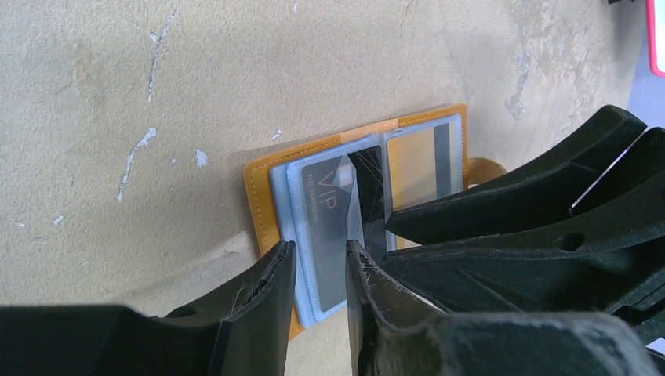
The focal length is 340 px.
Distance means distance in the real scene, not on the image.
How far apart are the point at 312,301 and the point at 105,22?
0.151 m

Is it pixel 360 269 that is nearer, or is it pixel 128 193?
pixel 360 269

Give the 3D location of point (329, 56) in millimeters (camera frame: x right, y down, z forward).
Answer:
(-4, -69, 170)

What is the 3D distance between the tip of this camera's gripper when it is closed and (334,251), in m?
0.036

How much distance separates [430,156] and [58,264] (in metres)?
0.193

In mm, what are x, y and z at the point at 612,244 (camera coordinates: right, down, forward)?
(93, 18, 112)

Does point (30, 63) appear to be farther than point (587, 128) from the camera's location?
No

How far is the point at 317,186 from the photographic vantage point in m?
0.169

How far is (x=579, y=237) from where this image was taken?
124 millimetres

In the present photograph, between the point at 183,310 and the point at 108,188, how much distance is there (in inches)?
3.04

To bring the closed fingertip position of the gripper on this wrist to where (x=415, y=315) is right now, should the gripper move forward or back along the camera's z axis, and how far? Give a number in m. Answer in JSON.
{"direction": "back", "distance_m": 0.078}

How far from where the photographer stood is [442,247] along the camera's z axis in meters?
0.150

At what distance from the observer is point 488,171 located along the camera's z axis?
0.832 feet

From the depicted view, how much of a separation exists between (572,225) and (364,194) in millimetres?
97

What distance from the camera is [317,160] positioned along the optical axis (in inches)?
6.54

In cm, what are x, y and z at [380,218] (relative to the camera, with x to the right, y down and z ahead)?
(2.5, 1.6, 19.9)

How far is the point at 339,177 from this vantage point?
17.6 cm

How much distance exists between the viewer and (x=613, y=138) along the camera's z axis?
146 mm

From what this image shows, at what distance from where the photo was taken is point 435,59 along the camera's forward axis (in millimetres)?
219

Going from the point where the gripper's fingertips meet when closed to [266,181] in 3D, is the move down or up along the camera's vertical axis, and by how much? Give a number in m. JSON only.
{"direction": "up", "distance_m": 0.030}

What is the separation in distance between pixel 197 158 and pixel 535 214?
0.536 ft

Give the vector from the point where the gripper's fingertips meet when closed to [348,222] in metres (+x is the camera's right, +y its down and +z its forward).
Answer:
(0.014, -0.008, 0.037)

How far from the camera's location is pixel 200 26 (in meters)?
0.132

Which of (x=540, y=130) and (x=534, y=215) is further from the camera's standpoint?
(x=540, y=130)

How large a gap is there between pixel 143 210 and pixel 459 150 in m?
0.192

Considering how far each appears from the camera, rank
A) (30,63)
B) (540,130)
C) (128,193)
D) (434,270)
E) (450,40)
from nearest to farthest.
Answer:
(30,63) → (128,193) → (434,270) → (450,40) → (540,130)

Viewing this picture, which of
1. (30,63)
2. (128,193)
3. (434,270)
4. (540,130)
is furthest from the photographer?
(540,130)
